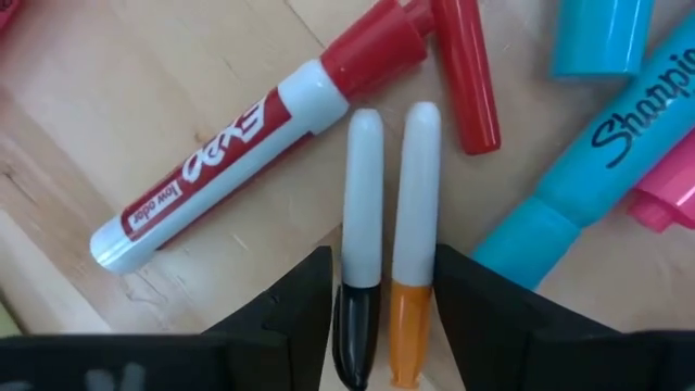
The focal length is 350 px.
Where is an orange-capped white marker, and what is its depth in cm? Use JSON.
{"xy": [418, 193], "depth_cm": 9.3}
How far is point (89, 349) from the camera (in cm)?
3.5
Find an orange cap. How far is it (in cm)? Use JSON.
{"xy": [408, 332], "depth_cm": 10.2}
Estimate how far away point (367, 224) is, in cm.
9.9
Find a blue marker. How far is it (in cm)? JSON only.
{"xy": [623, 142], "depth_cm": 7.7}
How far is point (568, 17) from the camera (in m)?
0.08
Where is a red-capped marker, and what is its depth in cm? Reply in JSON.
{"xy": [474, 108], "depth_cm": 8.9}
